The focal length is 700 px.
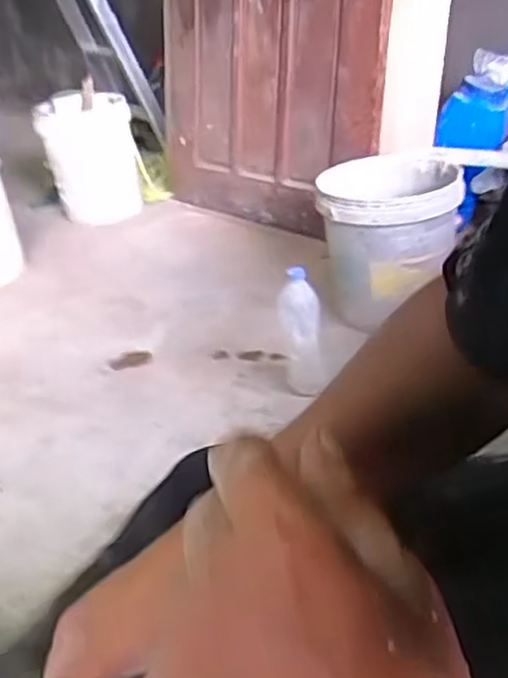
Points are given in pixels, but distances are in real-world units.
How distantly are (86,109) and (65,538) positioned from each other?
1.492 m

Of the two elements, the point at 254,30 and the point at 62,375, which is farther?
the point at 254,30

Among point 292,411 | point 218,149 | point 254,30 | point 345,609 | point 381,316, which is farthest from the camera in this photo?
point 218,149

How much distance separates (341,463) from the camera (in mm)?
247

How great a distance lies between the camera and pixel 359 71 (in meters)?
1.715

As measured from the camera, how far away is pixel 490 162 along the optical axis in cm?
153.4

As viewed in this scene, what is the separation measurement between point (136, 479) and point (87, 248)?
1.028 metres

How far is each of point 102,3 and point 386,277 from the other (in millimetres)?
1564

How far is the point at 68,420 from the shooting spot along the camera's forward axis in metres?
1.375

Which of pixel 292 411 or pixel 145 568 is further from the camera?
pixel 292 411

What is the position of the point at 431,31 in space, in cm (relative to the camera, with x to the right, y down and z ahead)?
(40.4, -69.9, 159.4)

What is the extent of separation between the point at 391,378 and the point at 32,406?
1.150 metres

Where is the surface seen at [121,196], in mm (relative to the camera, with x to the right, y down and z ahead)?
(-453, -488, 2436)

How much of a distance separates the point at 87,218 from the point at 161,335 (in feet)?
3.047

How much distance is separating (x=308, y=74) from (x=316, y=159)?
231mm

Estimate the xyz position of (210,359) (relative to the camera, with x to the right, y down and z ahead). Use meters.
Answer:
(-0.092, 0.044, 1.507)

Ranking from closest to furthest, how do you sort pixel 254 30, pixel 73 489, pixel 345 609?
1. pixel 345 609
2. pixel 73 489
3. pixel 254 30

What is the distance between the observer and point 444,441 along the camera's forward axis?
439 millimetres

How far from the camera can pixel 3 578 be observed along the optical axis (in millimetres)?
1049

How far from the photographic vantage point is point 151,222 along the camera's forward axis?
223.9 cm

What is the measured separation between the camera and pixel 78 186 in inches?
91.92

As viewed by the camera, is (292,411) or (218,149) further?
(218,149)

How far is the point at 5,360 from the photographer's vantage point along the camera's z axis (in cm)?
159.0
